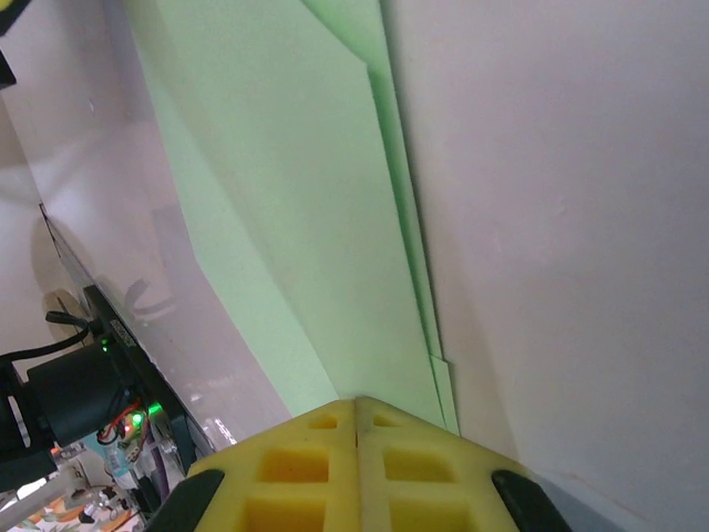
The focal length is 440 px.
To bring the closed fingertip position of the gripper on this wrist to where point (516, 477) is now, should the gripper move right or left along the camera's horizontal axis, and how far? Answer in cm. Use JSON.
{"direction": "right", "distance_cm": 2.2}

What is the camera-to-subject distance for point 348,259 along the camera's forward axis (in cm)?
7.9

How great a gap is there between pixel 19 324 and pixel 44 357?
25.4 cm

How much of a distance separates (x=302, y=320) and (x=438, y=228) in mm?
50

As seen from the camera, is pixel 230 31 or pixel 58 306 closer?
pixel 230 31

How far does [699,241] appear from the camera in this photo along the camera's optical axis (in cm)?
3.8

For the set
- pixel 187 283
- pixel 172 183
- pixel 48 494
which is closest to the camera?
pixel 172 183

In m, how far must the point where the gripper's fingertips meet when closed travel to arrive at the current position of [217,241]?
0.065

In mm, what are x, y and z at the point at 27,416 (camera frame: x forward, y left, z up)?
(289, 218, -100)

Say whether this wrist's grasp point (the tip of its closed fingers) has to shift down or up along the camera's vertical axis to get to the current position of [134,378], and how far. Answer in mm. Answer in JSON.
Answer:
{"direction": "down", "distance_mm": 49}

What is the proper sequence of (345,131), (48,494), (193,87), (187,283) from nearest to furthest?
(345,131) < (193,87) < (187,283) < (48,494)

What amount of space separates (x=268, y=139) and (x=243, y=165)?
15 mm

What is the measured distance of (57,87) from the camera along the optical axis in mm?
224

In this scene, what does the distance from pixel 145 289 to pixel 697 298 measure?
0.237 metres

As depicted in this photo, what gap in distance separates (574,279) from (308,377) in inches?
3.05

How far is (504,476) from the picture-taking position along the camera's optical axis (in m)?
0.062

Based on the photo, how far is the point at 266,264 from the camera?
10.5 cm

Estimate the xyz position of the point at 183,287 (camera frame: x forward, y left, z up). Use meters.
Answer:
(0.171, 0.067, -0.008)

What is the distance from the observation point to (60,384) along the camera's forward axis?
0.978 feet

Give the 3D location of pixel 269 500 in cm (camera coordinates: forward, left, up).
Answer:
(5.9, 1.1, -3.2)

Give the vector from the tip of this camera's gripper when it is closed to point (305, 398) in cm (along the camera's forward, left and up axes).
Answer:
(2.4, 1.4, -0.2)

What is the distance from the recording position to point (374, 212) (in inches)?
2.69

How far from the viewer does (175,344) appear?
0.221 meters

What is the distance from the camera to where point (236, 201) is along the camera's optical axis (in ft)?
0.346

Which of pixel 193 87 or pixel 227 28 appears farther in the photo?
pixel 193 87

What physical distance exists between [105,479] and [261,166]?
132.1 centimetres

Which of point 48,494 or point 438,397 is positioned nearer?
point 438,397
